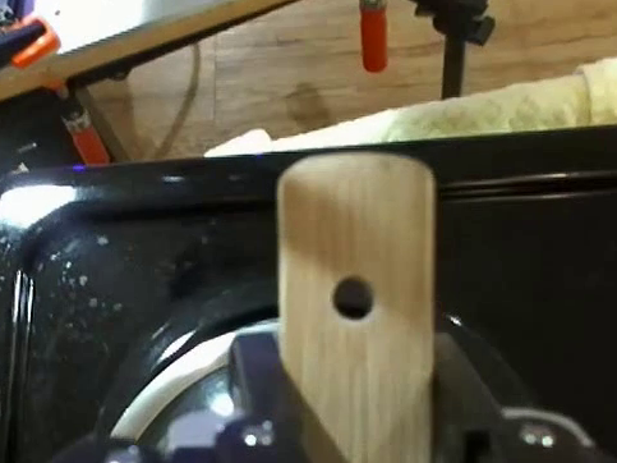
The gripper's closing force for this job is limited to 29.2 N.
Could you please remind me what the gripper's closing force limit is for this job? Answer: It is 29.2 N.
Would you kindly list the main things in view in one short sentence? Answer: A pale wooden piece with a hole, a glossy black surface, a pale yellowish cloth, some red-orange handles and a wood-look floor are in view.
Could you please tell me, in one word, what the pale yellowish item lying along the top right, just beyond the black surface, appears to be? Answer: Towel
What depth would a depth sensor at the camera report for the handle at (358, 237)? Use inches. Answer: 6.3
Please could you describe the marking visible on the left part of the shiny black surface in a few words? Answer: Small pale spots or specks
